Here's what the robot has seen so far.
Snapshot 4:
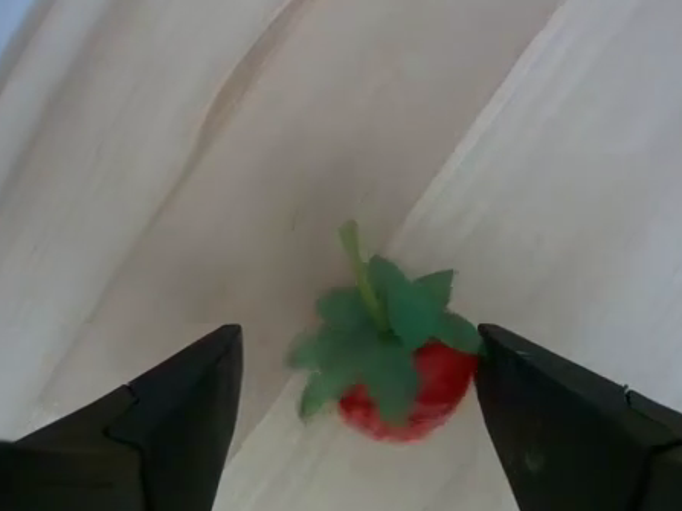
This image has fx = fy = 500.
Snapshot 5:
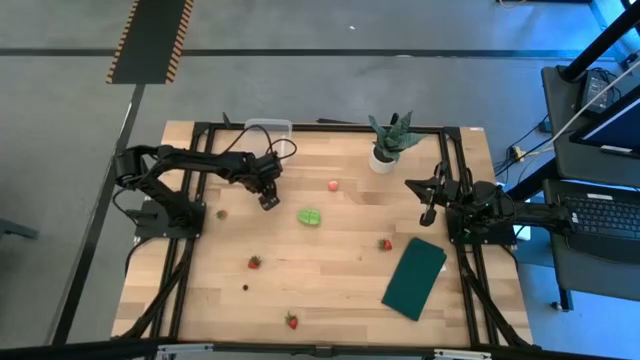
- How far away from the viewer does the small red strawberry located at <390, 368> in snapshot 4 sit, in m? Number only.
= 0.100
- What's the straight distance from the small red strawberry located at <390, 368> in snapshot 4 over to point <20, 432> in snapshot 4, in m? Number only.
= 0.092
